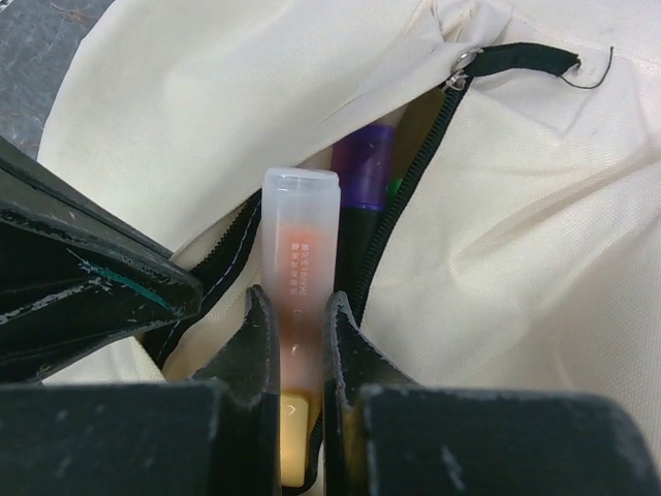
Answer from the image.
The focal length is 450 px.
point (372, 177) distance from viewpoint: 0.174 m
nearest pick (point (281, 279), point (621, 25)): point (281, 279)
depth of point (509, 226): 0.173 m
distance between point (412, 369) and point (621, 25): 0.167 m
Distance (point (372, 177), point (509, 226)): 0.056 m
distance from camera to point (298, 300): 0.137 m
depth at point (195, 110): 0.236 m
